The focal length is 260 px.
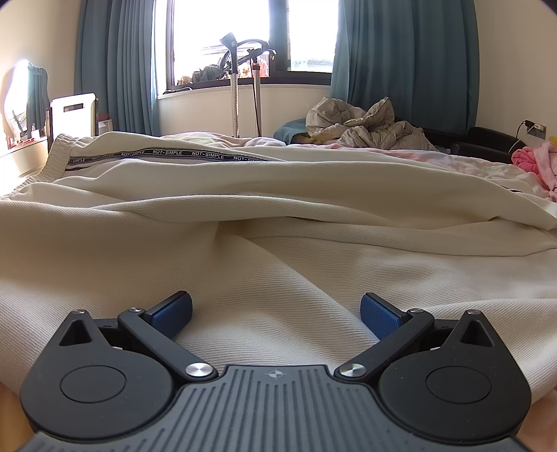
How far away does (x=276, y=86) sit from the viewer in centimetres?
155.6

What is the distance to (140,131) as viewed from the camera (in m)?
1.530

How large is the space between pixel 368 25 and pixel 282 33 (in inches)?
23.63

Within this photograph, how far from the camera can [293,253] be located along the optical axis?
189 millimetres

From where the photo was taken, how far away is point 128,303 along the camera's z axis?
13.8cm

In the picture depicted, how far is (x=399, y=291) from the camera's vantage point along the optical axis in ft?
0.514

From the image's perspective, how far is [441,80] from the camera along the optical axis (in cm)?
139.5

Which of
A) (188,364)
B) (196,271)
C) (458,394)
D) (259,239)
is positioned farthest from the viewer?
(259,239)

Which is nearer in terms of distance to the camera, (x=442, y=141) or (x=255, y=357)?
(x=255, y=357)

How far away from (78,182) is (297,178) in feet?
0.789

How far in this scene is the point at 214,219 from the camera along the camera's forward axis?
0.607 ft

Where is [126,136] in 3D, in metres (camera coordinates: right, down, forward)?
(-0.210, -0.135, 0.308)

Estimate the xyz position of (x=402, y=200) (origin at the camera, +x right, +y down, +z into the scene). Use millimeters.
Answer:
(130, -32, 246)

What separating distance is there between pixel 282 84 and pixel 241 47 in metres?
0.467

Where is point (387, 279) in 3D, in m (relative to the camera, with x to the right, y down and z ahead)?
(0.077, 0.032, 0.166)

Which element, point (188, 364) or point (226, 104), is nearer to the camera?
point (188, 364)

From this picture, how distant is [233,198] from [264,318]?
88mm

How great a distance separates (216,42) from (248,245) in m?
1.990

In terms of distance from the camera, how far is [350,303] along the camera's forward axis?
0.152 meters

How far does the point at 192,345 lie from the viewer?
120 mm

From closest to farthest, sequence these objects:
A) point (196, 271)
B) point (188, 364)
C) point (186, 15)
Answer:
point (188, 364) → point (196, 271) → point (186, 15)

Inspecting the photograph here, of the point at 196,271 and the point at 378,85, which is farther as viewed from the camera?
the point at 378,85

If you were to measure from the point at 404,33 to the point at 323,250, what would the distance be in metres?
1.926
